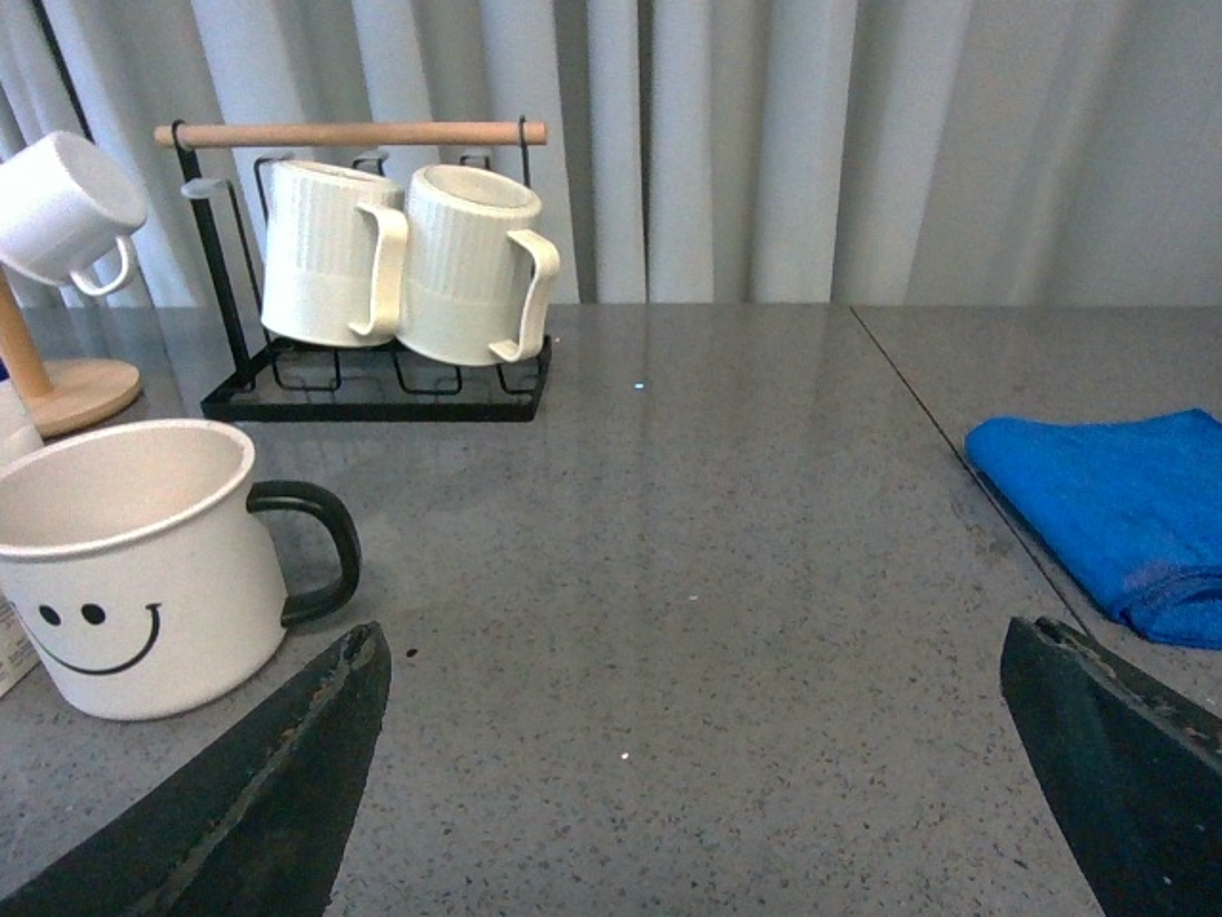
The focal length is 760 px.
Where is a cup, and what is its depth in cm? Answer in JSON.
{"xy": [132, 562], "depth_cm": 24.8}
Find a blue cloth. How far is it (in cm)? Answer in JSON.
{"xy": [1125, 505], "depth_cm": 37.7}
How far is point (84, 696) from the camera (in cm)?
27.7
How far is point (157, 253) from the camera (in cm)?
71.9
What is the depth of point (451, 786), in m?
0.262
